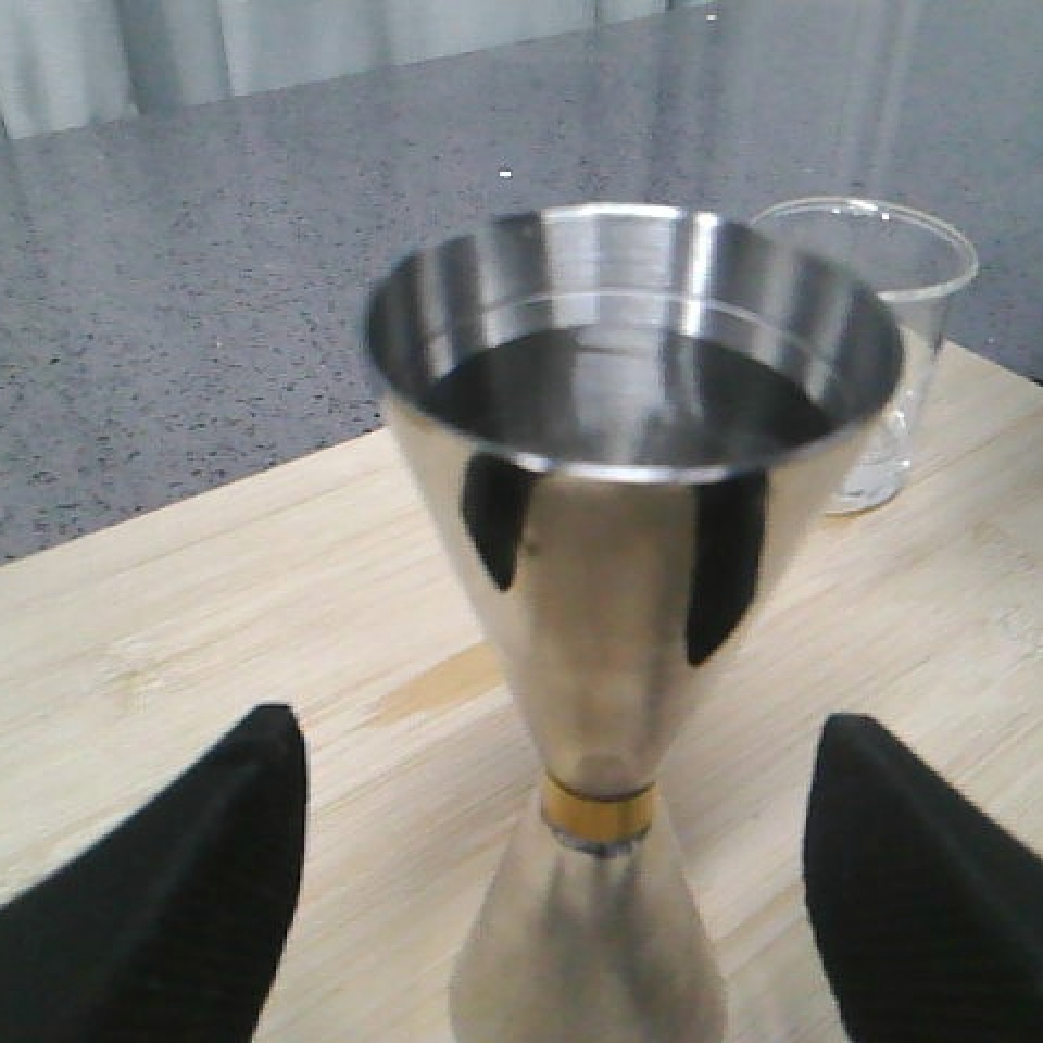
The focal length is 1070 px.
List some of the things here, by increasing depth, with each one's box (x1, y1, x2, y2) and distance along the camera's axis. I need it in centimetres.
- silver metal jigger: [367, 204, 902, 1043]; 11.2 cm
- clear glass cup: [752, 196, 978, 513]; 23.9 cm

